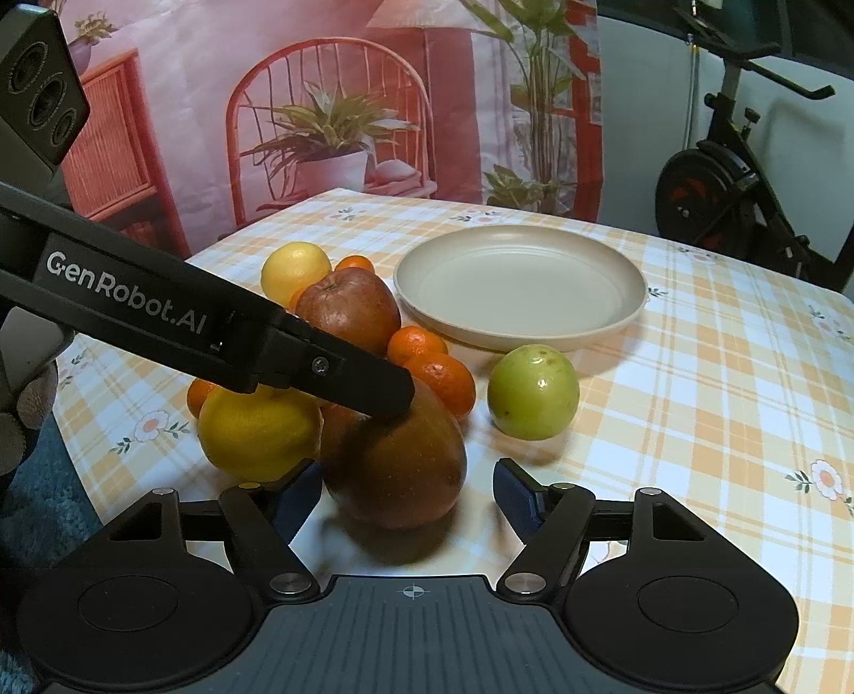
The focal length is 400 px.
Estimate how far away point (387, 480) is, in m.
0.123
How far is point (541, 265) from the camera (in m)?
0.335
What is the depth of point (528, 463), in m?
0.186
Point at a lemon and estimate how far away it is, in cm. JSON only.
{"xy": [256, 434], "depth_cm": 16.3}
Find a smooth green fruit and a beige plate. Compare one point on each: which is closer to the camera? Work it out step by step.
Smooth green fruit: at (532, 394), depth ~ 17.3 cm
Beige plate: at (499, 288), depth ~ 30.9 cm
Comparison: 17.3 < 30.9
Answer: smooth green fruit
